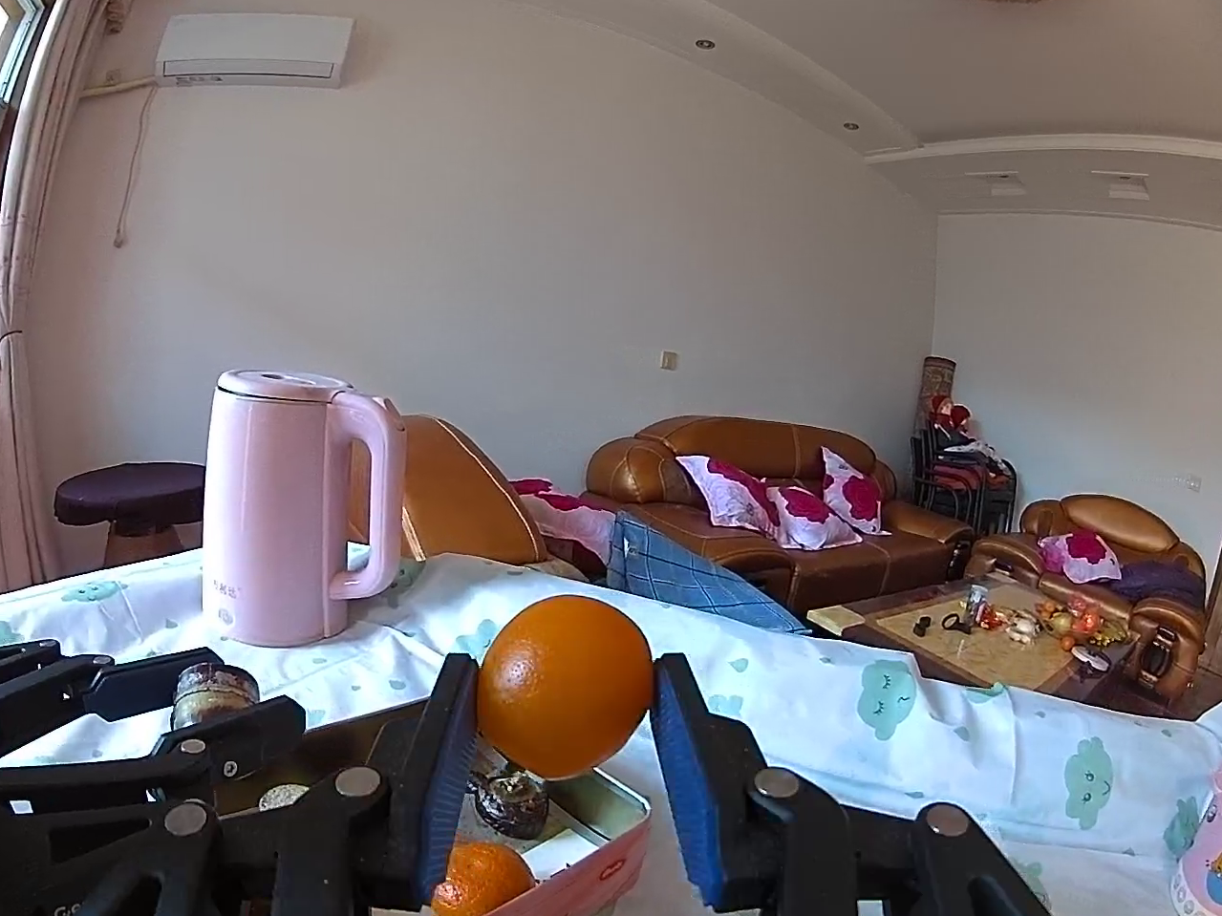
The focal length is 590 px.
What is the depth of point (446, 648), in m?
0.459
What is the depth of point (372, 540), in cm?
44.1
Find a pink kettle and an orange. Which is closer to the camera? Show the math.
Pink kettle: pixel (279, 585), depth ≈ 43.1 cm
Orange: pixel (566, 680), depth ≈ 10.5 cm
Depths: 10.5 < 43.1
Answer: orange
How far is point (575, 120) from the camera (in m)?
2.252
